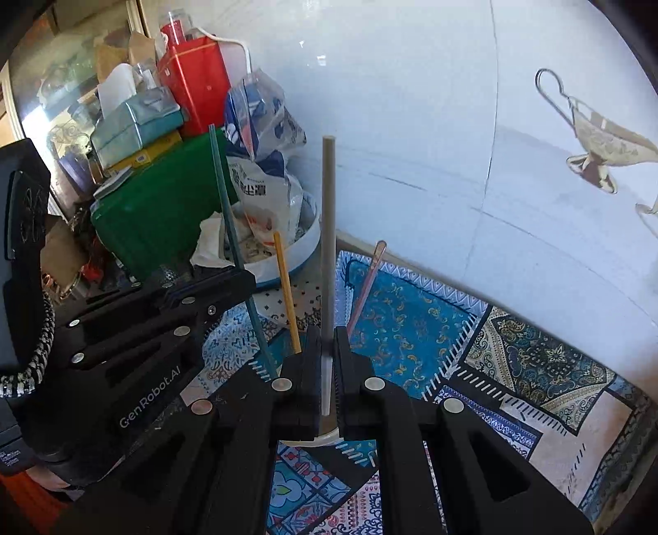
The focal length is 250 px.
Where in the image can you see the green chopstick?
(230,235)

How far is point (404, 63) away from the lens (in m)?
0.17

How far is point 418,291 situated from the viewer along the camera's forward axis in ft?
1.15

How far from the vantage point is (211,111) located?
351 mm

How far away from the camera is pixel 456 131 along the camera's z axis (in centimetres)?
18.2

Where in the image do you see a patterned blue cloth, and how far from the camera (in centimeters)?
(411,325), 33.6 centimeters

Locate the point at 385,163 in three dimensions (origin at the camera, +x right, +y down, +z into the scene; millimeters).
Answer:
(75, -126, 270)

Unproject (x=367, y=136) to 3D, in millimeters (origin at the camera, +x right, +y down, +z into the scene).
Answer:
(52, -157, 260)

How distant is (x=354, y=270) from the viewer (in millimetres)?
403

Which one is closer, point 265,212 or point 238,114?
point 238,114

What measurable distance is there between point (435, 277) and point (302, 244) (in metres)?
0.19

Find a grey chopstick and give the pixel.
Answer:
[328, 231]

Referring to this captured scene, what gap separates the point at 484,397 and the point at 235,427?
0.32 m

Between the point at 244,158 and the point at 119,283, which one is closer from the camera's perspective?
the point at 244,158

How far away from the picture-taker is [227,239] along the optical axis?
392 mm

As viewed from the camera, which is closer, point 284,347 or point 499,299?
point 499,299

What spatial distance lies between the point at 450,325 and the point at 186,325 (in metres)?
0.33

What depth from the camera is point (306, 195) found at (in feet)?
1.20

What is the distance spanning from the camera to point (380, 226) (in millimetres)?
349

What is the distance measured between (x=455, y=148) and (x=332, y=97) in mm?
153
